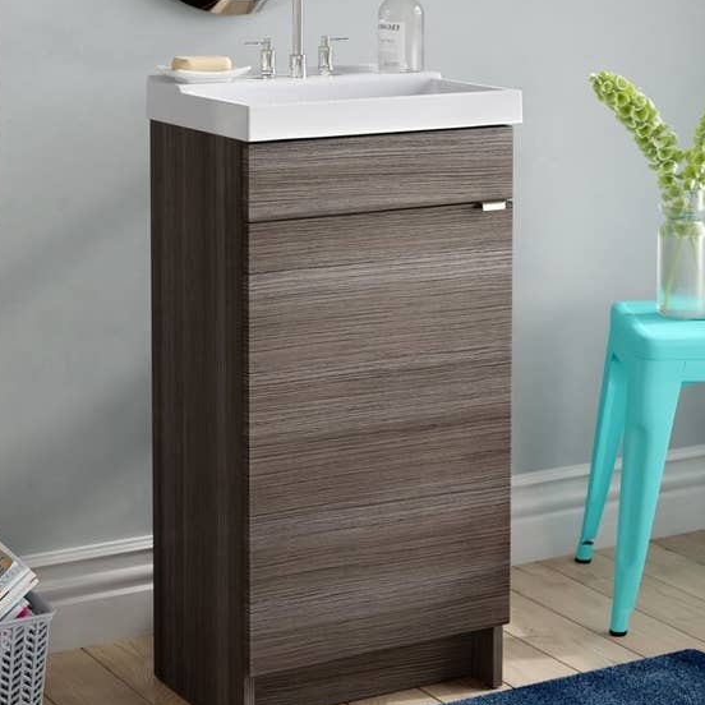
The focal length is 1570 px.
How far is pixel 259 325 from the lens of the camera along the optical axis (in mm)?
2183

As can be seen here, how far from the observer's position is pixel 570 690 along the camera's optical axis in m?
2.51

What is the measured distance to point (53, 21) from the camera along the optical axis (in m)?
2.48

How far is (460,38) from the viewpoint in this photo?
285 centimetres

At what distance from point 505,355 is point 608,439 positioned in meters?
0.63

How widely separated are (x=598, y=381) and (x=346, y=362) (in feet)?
3.39

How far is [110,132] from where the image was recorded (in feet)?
8.42

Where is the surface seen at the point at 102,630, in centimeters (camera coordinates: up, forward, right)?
(-48, 271, -43)

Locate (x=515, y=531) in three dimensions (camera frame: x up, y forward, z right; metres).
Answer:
(-0.35, 3.09, 0.32)

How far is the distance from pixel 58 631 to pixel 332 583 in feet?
1.92

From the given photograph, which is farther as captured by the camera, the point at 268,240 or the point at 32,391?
the point at 32,391

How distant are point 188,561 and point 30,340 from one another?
1.52 feet

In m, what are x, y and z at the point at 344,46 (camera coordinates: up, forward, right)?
(0.53, 2.74, -0.01)

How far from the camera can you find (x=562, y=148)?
9.87ft

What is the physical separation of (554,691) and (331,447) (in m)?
0.58

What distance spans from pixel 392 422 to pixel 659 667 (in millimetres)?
670

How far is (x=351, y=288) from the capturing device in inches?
88.6

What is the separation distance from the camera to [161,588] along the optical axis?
2.52 m

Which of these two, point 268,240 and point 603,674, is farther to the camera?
point 603,674

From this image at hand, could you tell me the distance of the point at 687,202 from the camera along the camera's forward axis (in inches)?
106
